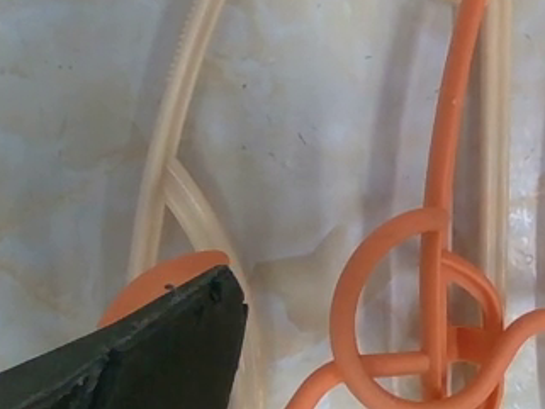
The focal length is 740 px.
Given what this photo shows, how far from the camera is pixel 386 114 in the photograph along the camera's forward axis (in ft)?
0.734

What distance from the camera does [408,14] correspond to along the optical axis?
22.2 centimetres

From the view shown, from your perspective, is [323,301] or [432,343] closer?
[432,343]

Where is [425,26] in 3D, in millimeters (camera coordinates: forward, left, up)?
(223, -47, 55)

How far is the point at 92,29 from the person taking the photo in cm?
21.5

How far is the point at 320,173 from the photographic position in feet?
0.735

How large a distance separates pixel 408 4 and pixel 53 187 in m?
0.114

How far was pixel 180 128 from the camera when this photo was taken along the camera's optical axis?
211 millimetres

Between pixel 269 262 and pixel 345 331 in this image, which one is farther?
pixel 269 262

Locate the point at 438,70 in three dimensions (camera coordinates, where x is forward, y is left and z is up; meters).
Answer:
(0.224, -0.052, 0.042)

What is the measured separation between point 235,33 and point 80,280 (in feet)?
0.267

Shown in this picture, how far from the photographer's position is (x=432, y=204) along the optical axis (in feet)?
0.672

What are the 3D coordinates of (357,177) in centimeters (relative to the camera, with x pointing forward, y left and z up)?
(22.5, -2.6, 0.8)

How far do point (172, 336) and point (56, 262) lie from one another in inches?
4.32

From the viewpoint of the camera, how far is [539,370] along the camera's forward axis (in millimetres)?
235

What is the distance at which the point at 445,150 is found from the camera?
0.207 m

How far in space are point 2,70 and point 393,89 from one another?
106 millimetres

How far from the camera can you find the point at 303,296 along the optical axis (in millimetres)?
227

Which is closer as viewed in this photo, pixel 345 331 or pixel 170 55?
pixel 345 331

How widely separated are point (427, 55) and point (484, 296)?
7.6cm

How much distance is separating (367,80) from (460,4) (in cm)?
3.6
